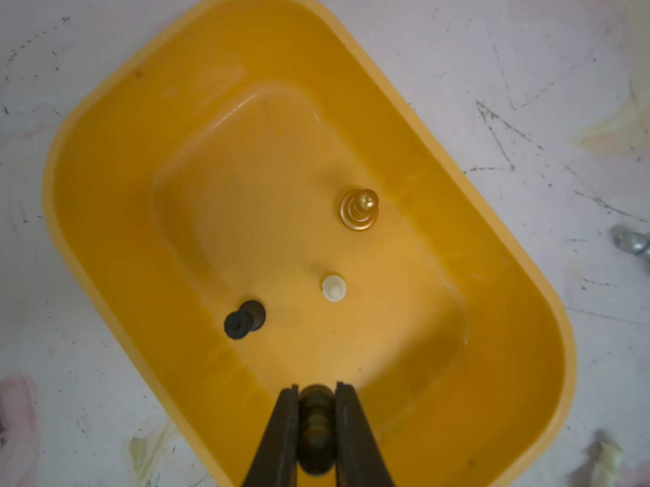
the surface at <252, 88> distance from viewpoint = 18.7 cm
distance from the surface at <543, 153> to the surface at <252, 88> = 19.8 cm
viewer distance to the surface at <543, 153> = 19.8 cm
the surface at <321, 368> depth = 18.8 cm
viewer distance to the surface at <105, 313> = 12.6 cm
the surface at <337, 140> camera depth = 19.2 cm
